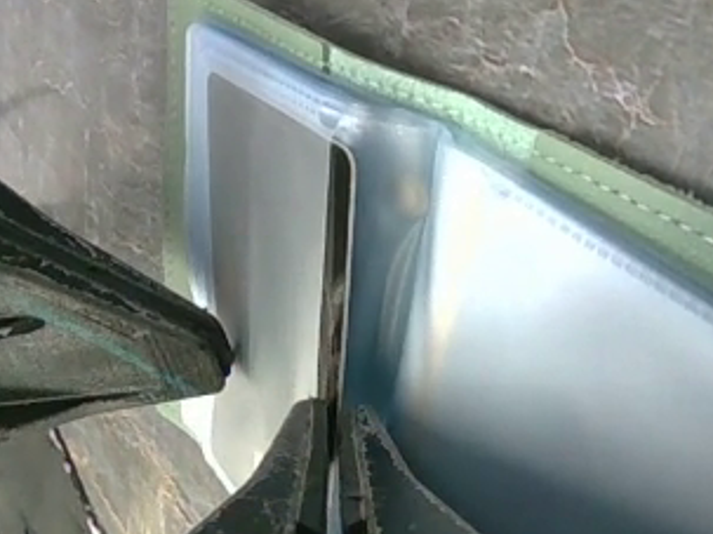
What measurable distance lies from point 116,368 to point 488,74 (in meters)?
0.093

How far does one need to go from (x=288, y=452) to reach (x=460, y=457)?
1.17 inches

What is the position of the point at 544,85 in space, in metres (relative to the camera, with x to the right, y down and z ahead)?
(0.024, -0.023, 0.119)

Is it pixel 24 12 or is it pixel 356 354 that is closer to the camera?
pixel 356 354

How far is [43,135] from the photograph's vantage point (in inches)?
12.37

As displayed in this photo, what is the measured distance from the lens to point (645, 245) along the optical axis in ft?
0.350

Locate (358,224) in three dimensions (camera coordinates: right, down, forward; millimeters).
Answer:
(0, -7, 145)

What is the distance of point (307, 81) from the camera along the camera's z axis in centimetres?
15.6

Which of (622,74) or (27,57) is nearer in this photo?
(622,74)

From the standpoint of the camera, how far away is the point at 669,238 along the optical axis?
10.3 centimetres

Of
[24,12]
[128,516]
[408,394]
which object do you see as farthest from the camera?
[24,12]

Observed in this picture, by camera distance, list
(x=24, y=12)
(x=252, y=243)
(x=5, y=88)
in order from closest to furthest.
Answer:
(x=252, y=243)
(x=24, y=12)
(x=5, y=88)

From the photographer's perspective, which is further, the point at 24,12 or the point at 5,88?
the point at 5,88

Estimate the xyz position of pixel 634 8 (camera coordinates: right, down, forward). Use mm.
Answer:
(32, -29, 107)

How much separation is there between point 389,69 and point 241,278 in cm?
5.8

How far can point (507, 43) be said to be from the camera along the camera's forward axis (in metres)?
0.124

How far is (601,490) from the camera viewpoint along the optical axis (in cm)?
11.2

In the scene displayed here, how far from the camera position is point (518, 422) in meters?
0.124

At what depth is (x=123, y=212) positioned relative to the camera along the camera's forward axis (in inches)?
9.99

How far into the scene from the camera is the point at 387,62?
0.148 metres

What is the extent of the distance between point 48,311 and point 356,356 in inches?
2.39

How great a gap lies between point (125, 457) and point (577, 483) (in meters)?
0.189

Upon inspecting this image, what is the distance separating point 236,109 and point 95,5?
0.104 meters
